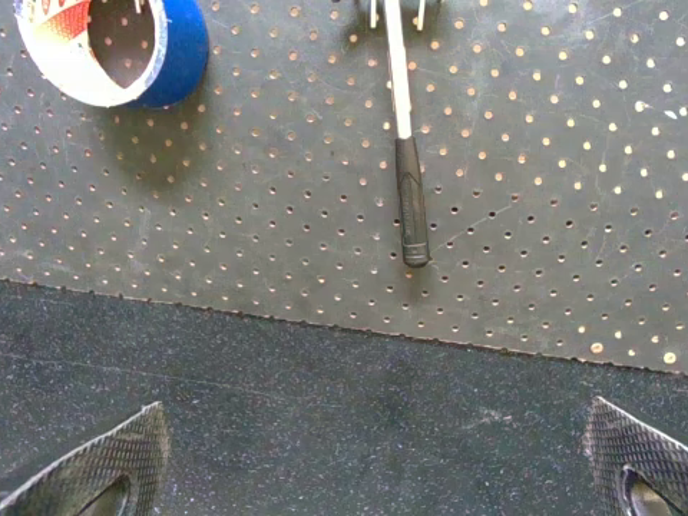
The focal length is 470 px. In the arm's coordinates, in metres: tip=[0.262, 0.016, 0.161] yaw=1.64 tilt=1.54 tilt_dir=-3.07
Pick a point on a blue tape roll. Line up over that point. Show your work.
Blue tape roll: at (115, 50)
Going straight down, the gripper lands: below the picture
Gap right in the picture ≈ -0.188 m
Gap up in the picture ≈ 0.274 m
Picture right, in the arm's axes = (cos(yaw), sin(yaw)) = (cos(1.64), sin(1.64)) = (-0.069, 0.998)
Picture up, in the arm's axes = (-sin(yaw), cos(yaw)) = (-0.998, -0.069)
Move = gap right · picture right + gap up · picture up = -0.188 · (-0.069, 0.998) + 0.274 · (-0.998, -0.069) = (-0.260, -0.207) m
Target = tip + move = (0.262, 0.016) + (-0.260, -0.207) = (0.002, -0.191) m
Distance to move = √((-0.260)² + (-0.207)²) = 0.332 m
Lined up already (within 0.02 m)? 0.332 ≥ 0.02, so no
